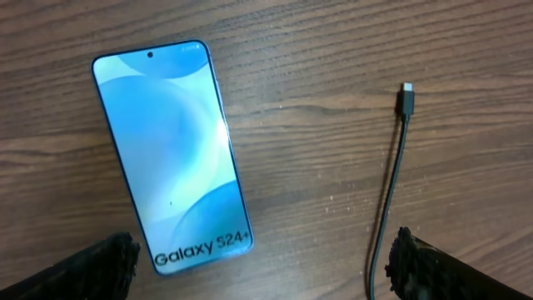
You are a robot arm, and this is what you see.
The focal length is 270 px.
the phone long side - 15 cm.
